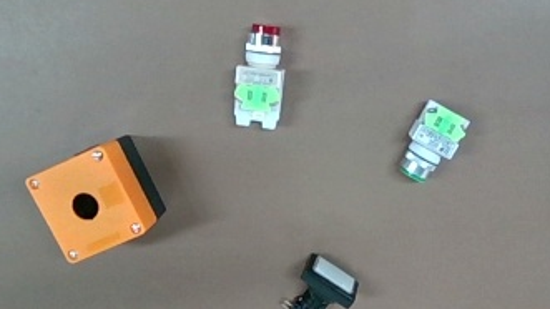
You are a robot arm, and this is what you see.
For my lab report, what is the width of the orange box seen at (98, 201) (mm)? Answer in JSON.
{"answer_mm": 88}
distance camera the orange box seen at (98, 201)
(in mm) Answer in JSON.
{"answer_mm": 502}
